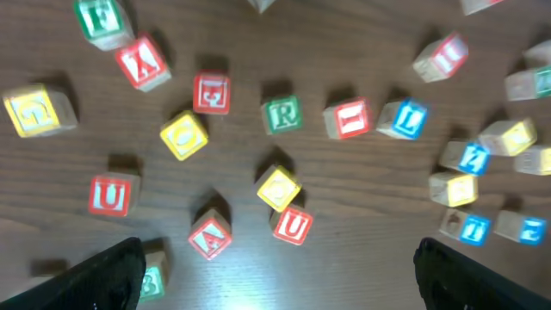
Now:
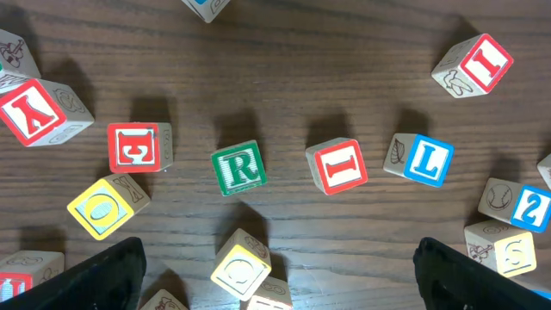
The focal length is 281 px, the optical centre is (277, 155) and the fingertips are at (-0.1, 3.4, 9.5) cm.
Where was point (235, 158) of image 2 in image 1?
[281, 108]
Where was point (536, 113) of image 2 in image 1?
[479, 97]
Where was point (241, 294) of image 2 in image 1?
[277, 207]
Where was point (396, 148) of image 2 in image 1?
[386, 113]
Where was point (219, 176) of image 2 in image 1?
[269, 120]
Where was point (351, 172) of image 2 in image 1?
[358, 124]
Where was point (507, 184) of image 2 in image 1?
[458, 143]
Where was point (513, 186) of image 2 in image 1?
[461, 144]
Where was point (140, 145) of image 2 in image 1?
[215, 93]
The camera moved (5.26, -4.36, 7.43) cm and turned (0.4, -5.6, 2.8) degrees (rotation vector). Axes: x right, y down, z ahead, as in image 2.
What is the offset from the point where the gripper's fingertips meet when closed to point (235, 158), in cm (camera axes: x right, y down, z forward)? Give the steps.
Match in image 1: (281, 108)
Lens distortion: small
Corrected for the turn = (281, 108) rotated by (-0.4, 5.6, -2.8) degrees = (306, 109)
Parallax in x = 306 − 235 = 71 px
Pixels from centre = 306 − 277 = 29 px
Depth = (focal length × move right − pixels from centre × move ahead) / parallax = (281 × 5.26 − 29 × 7.43) / 71 = (1478.06 − 215.47) / 71 = 1262.59 / 71 = 17.8 cm
Right of the camera = (x − centre x) × depth / focal length = (235 − 277) × 17.8 / 281 = -2.7 cm
Down from the camera = (y − centre y) × depth / focal length = (158 − 155) × 17.8 / 281 = 0.2 cm
From the fingertips = (right, down, depth) − fingertips = (-2.7, 0.2, 17.8) − (-0.1, 3.4, 9.5) = (-2.6, -3.2, 8.3) cm
Between the fingers? no
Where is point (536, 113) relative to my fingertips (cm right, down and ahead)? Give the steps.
Match in image 1: (479, 97)
Lens distortion: small
Corrected for the turn = (479, 97) rotated by (-0.4, 5.6, -2.8) degrees = (520, 83)
Parallax in y = 83 − 113 = -30 px
Pixels from centre = 83 − 155 = -72 px
Depth = (focal length × move down − pixels from centre × move ahead) / parallax = (281 × (-4.36) − (-72) × 7.43) / (-30) = (-1225.16 − (-534.96)) / (-30) = -690.2 / (-30) = 23.0 cm
Right of the camera ≈ 21.5 cm
Down from the camera ≈ -3.5 cm
From the fingertips = (right, down, depth) − fingertips = (21.5, -3.5, 23.0) − (-0.1, 3.4, 9.5) = (21.6, -6.9, 13.5) cm
Between the fingers? no
